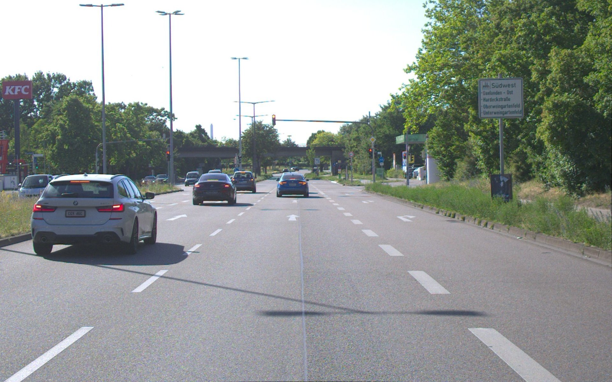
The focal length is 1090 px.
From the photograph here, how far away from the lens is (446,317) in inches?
446

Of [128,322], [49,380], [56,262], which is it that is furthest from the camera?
[56,262]

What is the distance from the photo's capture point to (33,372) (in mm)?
8080

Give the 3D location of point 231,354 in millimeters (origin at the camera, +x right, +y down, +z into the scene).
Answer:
(-599, 1375, 9018)

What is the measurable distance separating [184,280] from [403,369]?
6919mm

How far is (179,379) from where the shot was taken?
7856 millimetres

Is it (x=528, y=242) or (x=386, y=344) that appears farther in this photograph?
(x=528, y=242)

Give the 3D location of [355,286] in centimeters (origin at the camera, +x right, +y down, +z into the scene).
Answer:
(67, 129, 1426)

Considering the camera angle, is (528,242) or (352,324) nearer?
(352,324)

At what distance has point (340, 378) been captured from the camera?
313 inches

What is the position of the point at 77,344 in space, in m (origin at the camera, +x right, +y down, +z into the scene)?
(-1.95, 1.35, 9.40)

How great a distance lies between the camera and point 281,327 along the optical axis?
419 inches

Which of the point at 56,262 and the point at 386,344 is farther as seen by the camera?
the point at 56,262

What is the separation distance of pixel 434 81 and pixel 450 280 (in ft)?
191

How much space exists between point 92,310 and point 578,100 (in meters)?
27.5

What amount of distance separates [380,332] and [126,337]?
2392 millimetres

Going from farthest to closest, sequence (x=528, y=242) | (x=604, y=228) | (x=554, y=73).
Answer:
(x=554, y=73), (x=528, y=242), (x=604, y=228)

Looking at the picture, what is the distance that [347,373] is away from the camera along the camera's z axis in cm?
813

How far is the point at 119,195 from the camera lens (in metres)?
18.6

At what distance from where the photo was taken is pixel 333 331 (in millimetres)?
10363

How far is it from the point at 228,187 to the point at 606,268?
3243cm

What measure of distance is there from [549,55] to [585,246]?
910 inches

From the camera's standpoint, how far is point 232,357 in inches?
346
